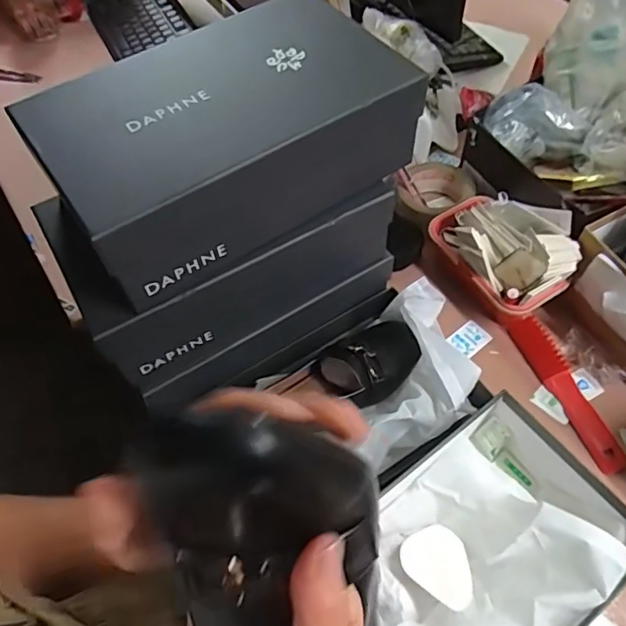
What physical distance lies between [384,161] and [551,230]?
221mm

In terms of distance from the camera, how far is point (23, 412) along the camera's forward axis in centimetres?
155.5

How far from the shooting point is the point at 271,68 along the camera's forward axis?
46.6cm

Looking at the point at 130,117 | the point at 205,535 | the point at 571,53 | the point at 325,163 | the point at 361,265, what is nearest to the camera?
the point at 205,535

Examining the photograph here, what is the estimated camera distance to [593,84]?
2.176ft

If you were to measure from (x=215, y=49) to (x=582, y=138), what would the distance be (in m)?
0.452

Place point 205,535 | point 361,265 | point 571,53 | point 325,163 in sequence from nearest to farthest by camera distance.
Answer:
point 205,535
point 325,163
point 361,265
point 571,53

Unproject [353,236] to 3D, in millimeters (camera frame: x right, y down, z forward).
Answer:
(41, -74, 536)

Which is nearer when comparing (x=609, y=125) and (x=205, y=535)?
(x=205, y=535)

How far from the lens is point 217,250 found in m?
0.449

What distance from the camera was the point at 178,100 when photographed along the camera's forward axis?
0.437m

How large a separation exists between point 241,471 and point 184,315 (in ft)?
1.059

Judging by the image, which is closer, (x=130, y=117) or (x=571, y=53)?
(x=130, y=117)

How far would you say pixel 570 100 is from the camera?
0.689 metres

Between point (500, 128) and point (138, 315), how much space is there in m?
0.508

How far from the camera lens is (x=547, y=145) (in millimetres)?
673

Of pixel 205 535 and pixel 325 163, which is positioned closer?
pixel 205 535

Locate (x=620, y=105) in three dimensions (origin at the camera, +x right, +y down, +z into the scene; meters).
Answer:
(0.355, -0.238, 0.624)

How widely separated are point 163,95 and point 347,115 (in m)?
0.148

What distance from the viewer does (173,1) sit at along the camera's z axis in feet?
3.075

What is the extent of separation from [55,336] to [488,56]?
129.2 centimetres

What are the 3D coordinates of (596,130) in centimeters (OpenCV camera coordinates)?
(33.3, -21.3, 63.5)

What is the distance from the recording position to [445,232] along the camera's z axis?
2.235 feet
